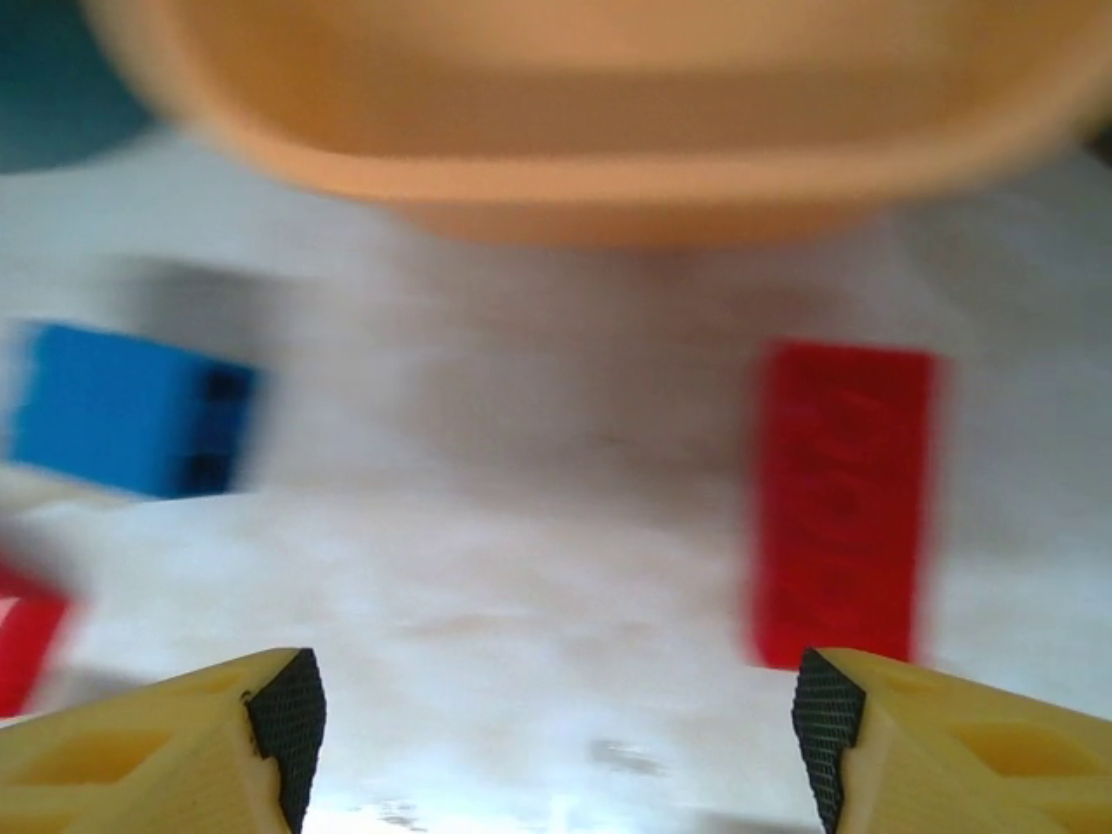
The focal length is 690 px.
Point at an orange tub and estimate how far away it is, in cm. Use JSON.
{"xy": [565, 122], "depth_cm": 16.1}
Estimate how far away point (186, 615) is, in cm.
16.9
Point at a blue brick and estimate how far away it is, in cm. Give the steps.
Position in the image: (136, 416)
Edges: (113, 487), (147, 342)
Apparent span = sqrt((147 - 113)**2 + (487 - 342)**2) = 149 px
Actual span ~ 3.1 cm
Distance = focal length * actual span / apparent span = 690 * 3.1 / 149 = 14.4 cm
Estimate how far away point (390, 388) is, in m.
0.166
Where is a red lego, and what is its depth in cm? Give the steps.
Position in the image: (843, 435)
Edges: (757, 502), (925, 516)
Apparent span = sqrt((925 - 757)**2 + (516 - 502)**2) = 169 px
Actual span ~ 3.1 cm
Distance = focal length * actual span / apparent span = 690 * 3.1 / 169 = 12.7 cm
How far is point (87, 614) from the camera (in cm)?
17.2
